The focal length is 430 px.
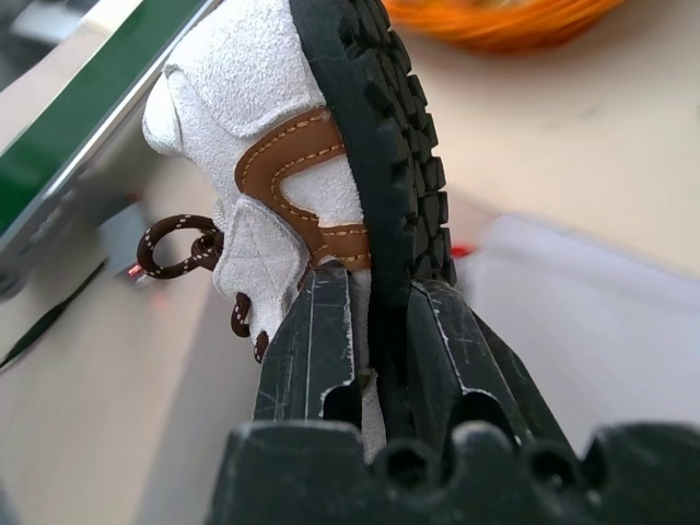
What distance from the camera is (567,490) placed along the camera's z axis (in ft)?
0.175

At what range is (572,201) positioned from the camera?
0.935 ft

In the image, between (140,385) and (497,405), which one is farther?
(140,385)

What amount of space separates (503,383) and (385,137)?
5.3 centimetres

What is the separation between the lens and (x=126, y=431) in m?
0.310

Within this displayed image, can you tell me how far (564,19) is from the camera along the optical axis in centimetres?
29.4

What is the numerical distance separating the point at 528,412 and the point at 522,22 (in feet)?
1.017

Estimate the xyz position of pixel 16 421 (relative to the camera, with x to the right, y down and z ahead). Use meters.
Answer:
(-0.270, 0.130, 0.340)

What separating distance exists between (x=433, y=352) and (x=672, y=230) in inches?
10.36

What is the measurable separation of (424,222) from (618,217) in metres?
0.219

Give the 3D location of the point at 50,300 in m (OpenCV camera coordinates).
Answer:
(-0.269, 0.035, 0.380)

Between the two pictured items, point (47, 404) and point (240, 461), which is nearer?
point (240, 461)

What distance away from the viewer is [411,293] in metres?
0.093

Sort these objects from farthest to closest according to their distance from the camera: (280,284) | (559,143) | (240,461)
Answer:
(559,143) → (280,284) → (240,461)

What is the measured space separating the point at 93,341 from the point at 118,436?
8.6cm

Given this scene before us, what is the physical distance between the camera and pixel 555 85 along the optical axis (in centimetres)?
32.8

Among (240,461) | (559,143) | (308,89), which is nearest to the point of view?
(240,461)

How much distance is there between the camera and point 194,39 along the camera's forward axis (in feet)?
0.319

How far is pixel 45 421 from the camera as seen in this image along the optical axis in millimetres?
333

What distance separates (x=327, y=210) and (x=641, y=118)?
11.86 inches

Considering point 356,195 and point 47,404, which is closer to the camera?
point 356,195

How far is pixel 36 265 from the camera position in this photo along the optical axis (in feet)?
1.097

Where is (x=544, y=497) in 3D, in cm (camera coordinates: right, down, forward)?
(2.3, 2.8, 5.0)
